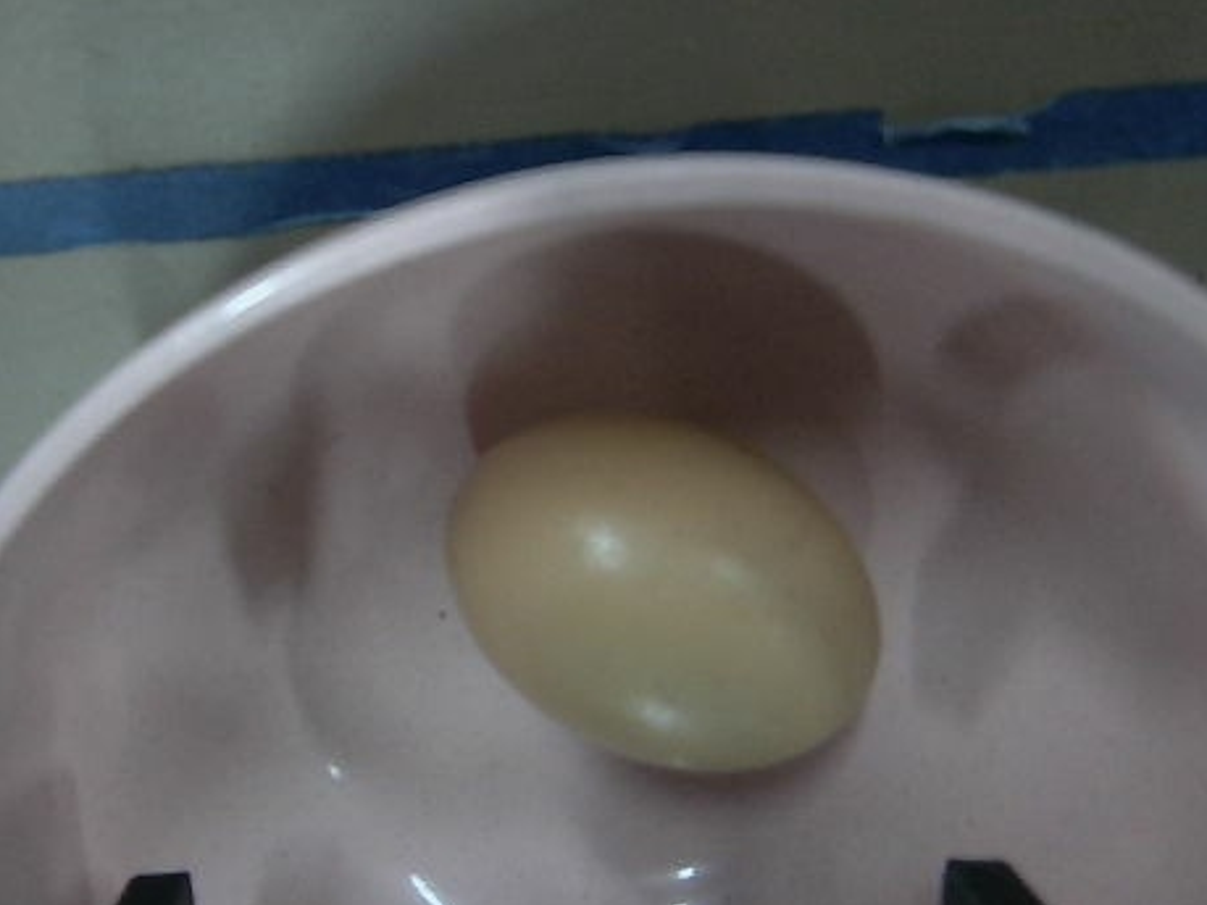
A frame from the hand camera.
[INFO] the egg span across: 2.2 inches
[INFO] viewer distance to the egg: 5.7 inches
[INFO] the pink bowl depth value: 6.4 inches
